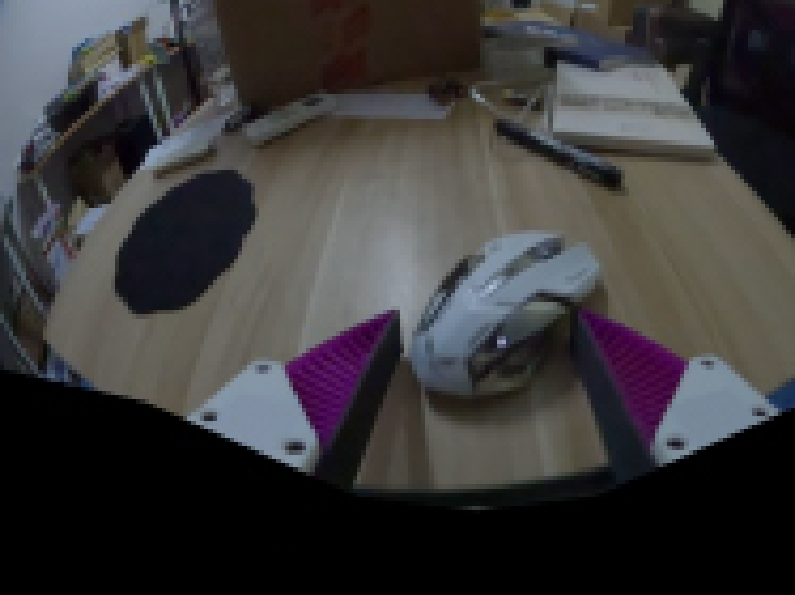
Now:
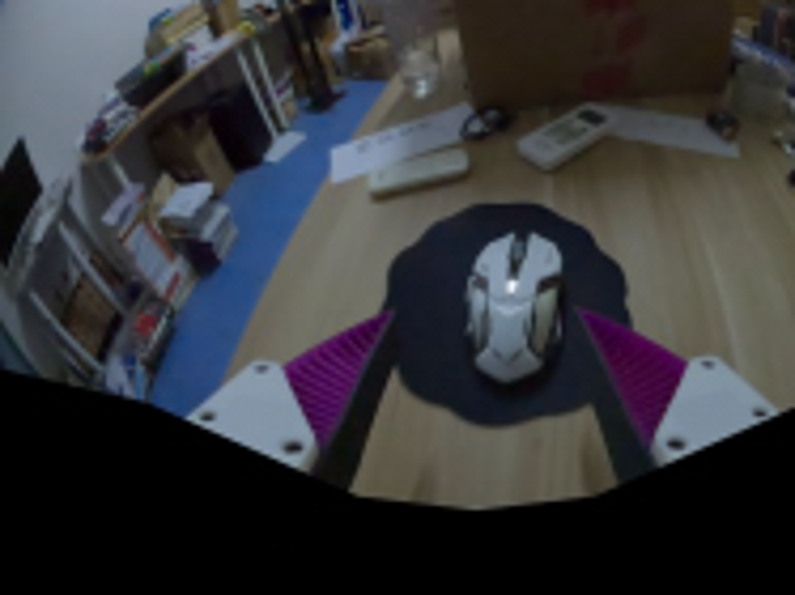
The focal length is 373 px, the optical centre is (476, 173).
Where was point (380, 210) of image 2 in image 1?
[153, 184]
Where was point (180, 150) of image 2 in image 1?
[91, 175]
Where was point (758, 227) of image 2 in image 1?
[418, 176]
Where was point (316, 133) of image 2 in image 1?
hidden
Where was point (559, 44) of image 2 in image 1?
[295, 43]
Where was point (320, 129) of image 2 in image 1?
hidden
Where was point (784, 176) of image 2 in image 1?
[491, 127]
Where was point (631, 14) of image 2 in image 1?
[355, 6]
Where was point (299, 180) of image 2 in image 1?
hidden
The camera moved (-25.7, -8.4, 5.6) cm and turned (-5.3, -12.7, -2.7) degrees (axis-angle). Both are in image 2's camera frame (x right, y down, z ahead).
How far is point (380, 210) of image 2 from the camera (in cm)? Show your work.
Match in image 1: (153, 184)
Lens distortion: too large to triangulate
Depth ≈ 40.4 cm
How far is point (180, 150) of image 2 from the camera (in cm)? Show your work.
Match in image 1: (91, 175)
Lens distortion: too large to triangulate
Depth ≈ 153.4 cm
